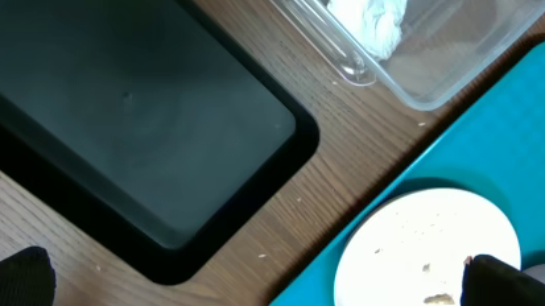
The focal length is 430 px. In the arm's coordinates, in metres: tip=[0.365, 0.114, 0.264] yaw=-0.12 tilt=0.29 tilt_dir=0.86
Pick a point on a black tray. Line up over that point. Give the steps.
Black tray: at (61, 58)
Where the gripper would land: (207, 90)
Gap right in the picture: about -0.113 m
Gap up in the picture: about 0.027 m
Picture right, in the arm's axes = (cos(yaw), sin(yaw)) = (cos(-0.12), sin(-0.12)) = (0.993, -0.120)
Picture up, in the arm's axes = (-sin(yaw), cos(yaw)) = (0.120, 0.993)
Move = gap right * picture right + gap up * picture up = -0.113 * (0.993, -0.120) + 0.027 * (0.120, 0.993) = (-0.109, 0.040) m
Goal = tip + move = (0.365, 0.114) + (-0.109, 0.040) = (0.256, 0.154) m
Distance to move = sqrt((-0.109)^2 + 0.040^2) = 0.116 m
Lined up before the move (within 0.02 m)? 0.116 >= 0.02, so no
